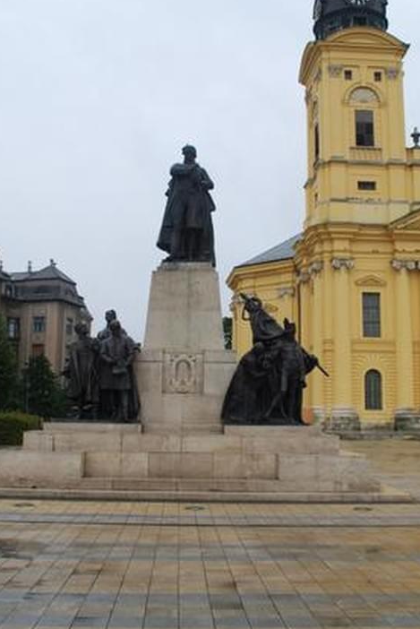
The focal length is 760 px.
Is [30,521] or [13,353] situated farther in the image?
[13,353]

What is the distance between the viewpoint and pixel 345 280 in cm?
5317

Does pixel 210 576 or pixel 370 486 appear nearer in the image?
pixel 210 576

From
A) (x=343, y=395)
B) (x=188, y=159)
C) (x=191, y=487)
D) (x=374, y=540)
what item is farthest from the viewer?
(x=343, y=395)

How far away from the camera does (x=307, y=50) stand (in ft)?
189

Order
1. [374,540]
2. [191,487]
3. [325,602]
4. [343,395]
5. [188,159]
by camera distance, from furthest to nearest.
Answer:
[343,395] → [188,159] → [191,487] → [374,540] → [325,602]

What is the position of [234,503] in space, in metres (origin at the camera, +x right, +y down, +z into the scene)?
(0.47, 3.66, 14.87)

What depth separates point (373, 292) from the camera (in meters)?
53.9

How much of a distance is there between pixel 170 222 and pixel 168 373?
387 centimetres

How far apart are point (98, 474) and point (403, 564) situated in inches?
323

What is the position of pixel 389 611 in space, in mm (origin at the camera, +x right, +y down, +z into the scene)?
(1632, 2705, 7016)

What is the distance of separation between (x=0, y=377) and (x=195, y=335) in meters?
33.8

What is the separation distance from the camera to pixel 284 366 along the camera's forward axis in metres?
17.1

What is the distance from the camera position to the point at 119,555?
954 cm

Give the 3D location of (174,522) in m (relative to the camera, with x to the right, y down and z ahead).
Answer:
(-0.57, 3.33, 12.22)

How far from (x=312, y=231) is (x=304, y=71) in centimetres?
1513

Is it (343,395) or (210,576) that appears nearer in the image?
(210,576)

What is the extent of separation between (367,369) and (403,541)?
42753 mm

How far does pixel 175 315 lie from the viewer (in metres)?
18.0

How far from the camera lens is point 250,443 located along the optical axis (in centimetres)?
1632

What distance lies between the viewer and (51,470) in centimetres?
1579

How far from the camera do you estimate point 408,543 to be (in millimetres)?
10779

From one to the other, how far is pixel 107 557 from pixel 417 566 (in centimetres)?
374
